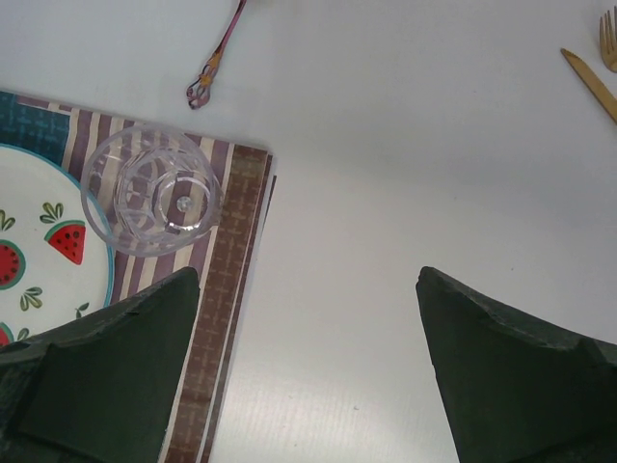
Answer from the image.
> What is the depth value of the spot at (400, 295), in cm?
33.3
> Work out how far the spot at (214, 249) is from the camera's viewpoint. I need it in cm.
32.5
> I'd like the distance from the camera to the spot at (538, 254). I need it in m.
0.341
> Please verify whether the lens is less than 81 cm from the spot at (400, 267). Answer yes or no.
yes
